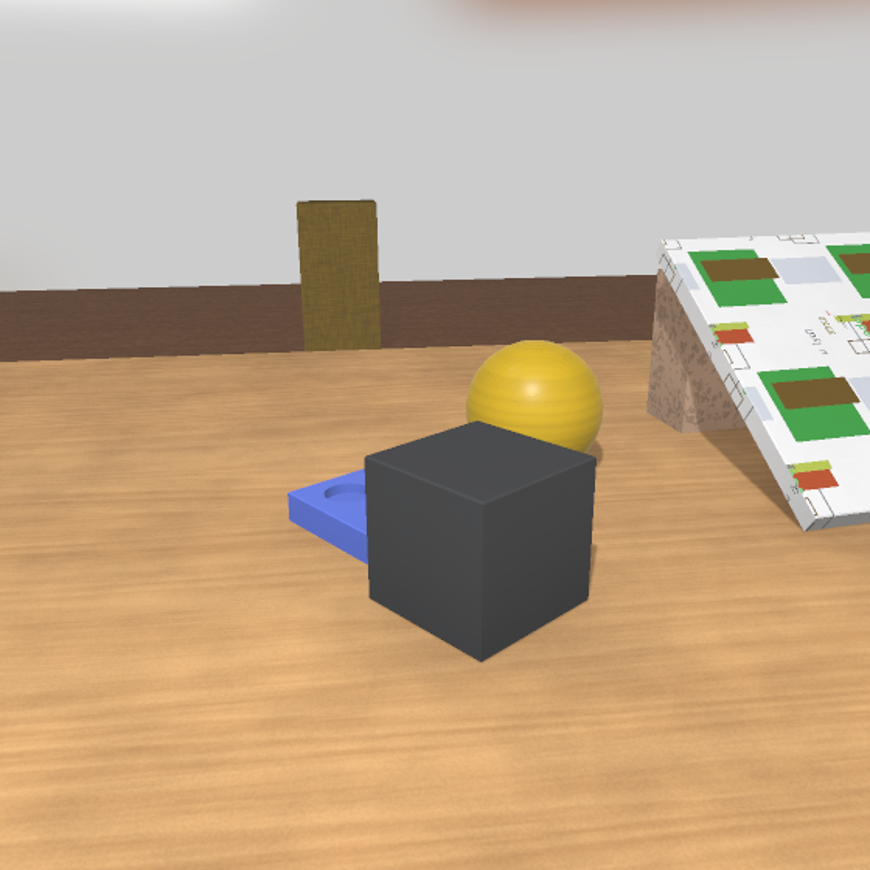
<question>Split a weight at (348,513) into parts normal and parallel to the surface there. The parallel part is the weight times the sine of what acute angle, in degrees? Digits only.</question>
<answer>1</answer>
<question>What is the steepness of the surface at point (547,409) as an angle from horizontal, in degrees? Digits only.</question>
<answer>74</answer>
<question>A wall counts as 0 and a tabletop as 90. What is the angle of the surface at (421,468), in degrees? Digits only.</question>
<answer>89</answer>
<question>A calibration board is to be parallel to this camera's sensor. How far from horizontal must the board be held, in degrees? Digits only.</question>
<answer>71</answer>
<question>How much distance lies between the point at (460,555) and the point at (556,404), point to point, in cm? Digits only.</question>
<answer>11.6</answer>
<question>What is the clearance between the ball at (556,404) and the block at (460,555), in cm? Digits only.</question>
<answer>5.0</answer>
